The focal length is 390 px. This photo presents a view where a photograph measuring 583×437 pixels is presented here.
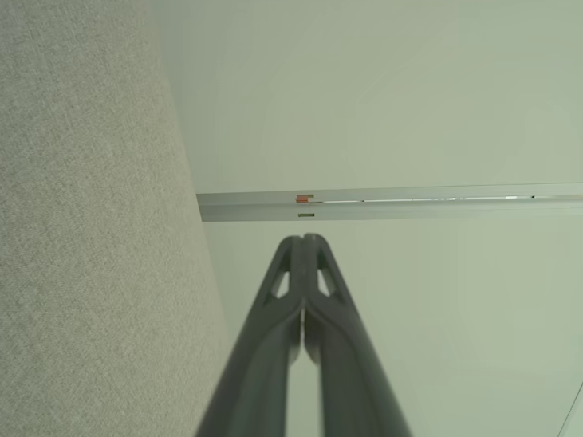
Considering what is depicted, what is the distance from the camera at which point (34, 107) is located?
19.9 centimetres

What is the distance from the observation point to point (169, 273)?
36.3 cm

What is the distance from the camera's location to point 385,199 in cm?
78.6

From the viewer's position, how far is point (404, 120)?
2.322 ft

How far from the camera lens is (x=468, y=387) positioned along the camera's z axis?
1.026 meters

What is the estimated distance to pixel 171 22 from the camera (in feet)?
2.130

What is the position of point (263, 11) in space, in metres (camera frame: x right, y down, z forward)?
(-0.045, -0.338, 0.636)

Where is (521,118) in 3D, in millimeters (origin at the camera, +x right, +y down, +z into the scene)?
(408, -177, 685)

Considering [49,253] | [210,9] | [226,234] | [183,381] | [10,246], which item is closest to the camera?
[10,246]

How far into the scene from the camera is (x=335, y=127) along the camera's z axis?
72.5 cm

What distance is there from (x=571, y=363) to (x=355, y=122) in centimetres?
83.7

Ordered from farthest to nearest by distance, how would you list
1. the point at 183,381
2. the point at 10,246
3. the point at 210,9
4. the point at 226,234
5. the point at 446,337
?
the point at 446,337 → the point at 226,234 → the point at 210,9 → the point at 183,381 → the point at 10,246

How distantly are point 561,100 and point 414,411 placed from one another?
87.2 cm

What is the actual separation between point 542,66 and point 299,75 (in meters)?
0.406

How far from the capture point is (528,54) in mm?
635

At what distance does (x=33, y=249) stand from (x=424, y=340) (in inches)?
36.91

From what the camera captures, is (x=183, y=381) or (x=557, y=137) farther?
(x=557, y=137)

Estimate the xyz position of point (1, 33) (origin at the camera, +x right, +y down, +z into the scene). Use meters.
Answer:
(-0.136, -0.087, 0.179)

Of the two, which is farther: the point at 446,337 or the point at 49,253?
the point at 446,337

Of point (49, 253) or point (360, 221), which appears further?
point (360, 221)

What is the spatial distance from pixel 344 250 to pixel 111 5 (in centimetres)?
66.8

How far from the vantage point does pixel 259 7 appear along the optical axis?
2.076ft

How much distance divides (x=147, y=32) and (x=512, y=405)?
122.4 centimetres
